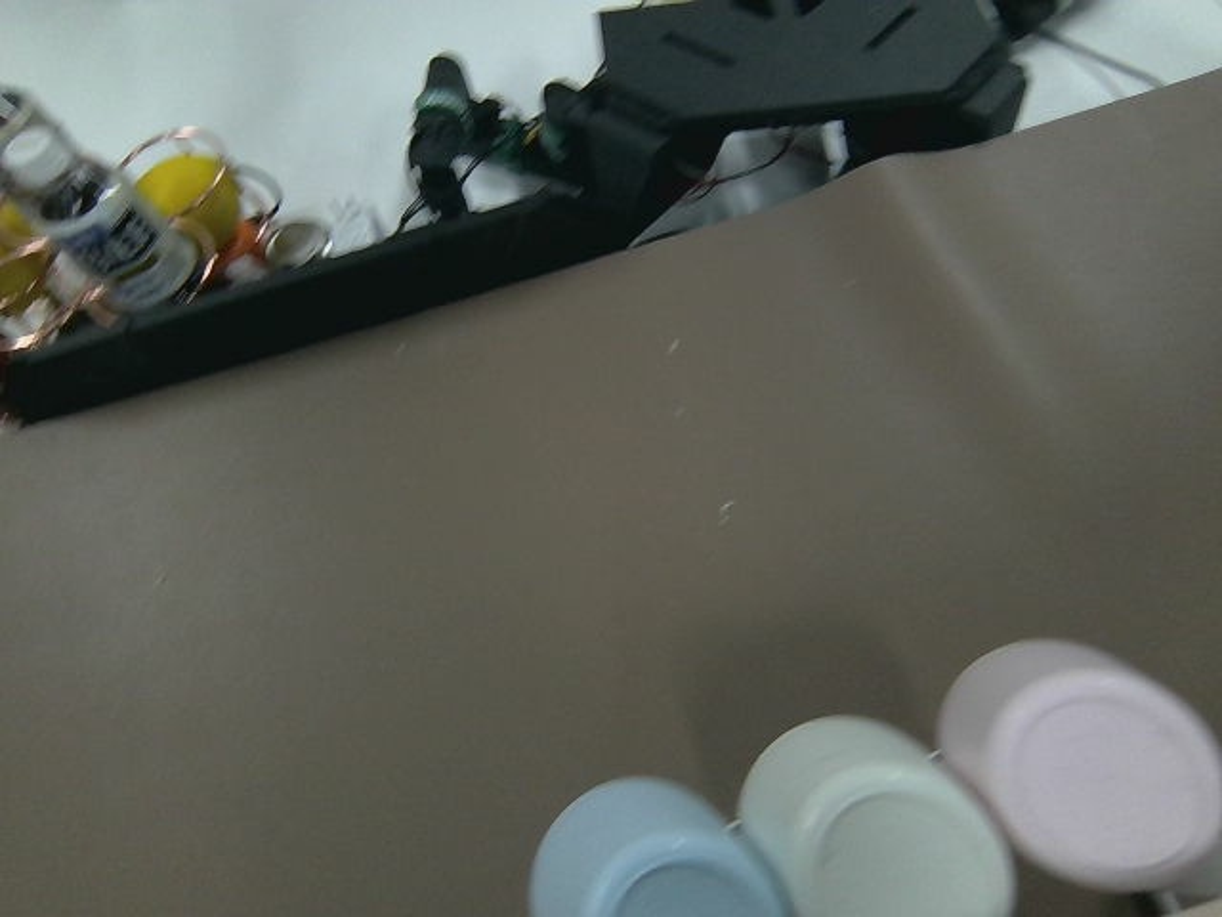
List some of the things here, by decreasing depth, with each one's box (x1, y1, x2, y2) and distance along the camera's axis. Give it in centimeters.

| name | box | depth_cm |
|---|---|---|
| black plastic tray | [4, 191, 630, 424] | 52.1 |
| small glass bottle | [0, 124, 200, 311] | 50.2 |
| pink cup | [938, 640, 1222, 892] | 23.0 |

